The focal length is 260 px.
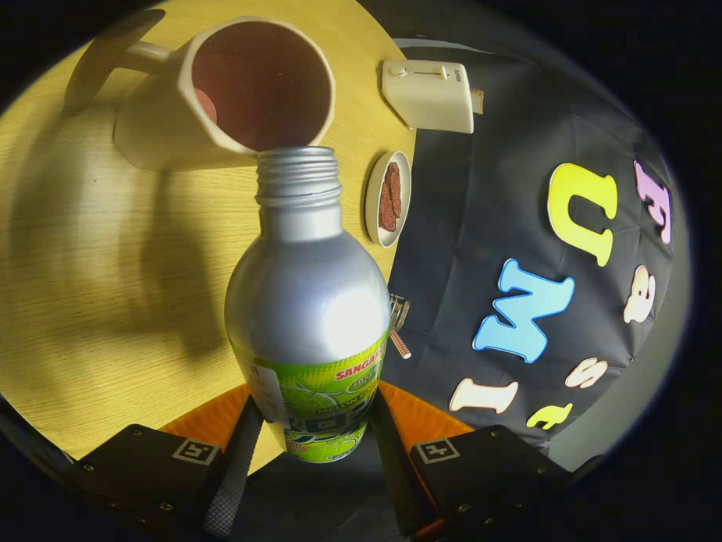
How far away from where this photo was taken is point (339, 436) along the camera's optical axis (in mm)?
106

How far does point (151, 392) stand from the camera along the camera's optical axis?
0.158 m

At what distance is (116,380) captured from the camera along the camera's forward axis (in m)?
0.124

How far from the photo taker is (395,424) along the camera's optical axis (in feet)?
0.311

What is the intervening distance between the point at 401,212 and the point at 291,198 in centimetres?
53.0

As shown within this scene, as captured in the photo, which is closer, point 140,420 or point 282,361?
point 282,361

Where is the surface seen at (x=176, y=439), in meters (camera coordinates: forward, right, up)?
(0.056, -0.066, -0.073)

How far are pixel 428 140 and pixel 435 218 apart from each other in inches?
11.42

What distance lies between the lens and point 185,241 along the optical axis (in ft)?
0.576

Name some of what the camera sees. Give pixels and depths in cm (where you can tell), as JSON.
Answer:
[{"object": "table", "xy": [72, 289]}, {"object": "bottle", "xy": [307, 304], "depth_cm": 7.2}, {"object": "cup", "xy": [228, 94]}]

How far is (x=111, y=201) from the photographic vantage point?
107 millimetres

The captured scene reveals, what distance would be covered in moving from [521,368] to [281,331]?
2.898 feet

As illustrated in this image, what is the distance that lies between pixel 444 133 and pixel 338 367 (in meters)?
0.834

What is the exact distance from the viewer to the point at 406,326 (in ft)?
2.583

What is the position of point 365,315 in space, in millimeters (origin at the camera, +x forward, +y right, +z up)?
(81, 2, -16)

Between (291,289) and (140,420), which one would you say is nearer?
(291,289)

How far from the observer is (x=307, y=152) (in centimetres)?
6.9

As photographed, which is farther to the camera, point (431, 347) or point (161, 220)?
point (431, 347)
